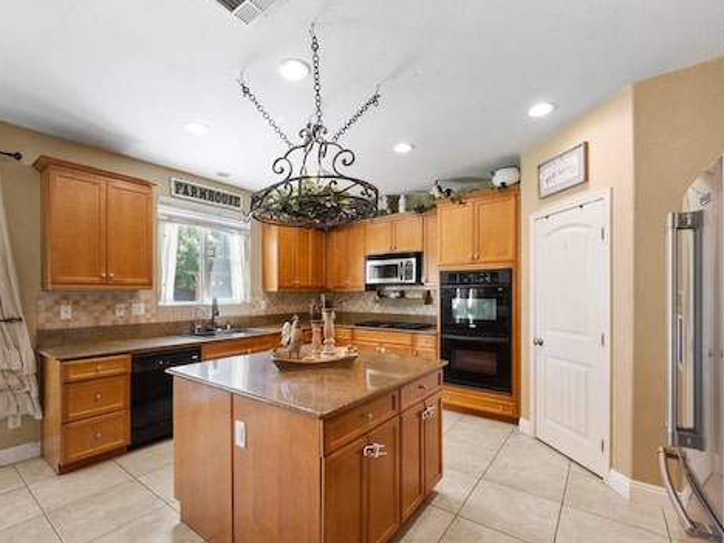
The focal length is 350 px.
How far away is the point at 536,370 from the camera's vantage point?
10.5ft

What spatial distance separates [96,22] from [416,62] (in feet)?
5.52

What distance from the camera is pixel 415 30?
190 centimetres

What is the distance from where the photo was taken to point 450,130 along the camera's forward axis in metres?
3.07

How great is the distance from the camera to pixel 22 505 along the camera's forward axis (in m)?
2.06

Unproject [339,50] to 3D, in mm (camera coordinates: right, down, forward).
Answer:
(-133, -1210, 2017)

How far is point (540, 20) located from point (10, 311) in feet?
13.1

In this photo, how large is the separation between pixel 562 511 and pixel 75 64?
3.98 m

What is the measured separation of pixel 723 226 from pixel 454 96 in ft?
6.27

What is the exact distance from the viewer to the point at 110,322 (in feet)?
10.6

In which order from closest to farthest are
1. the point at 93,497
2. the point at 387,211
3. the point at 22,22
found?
the point at 22,22
the point at 93,497
the point at 387,211

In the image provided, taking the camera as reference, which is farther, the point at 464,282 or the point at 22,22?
the point at 464,282

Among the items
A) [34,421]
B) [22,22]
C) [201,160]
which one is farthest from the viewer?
[201,160]

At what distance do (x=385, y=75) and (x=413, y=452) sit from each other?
2.28m

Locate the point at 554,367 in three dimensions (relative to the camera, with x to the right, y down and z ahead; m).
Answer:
(1.63, 0.83, 2.99)

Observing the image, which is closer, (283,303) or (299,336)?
(299,336)

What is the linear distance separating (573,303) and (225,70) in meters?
2.97

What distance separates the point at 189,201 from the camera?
396 centimetres

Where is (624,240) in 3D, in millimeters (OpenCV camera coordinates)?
(1740, -192, 2423)

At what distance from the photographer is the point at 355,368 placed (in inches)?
81.9

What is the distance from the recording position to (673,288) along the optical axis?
1.27 m

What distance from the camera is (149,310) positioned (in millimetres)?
3542
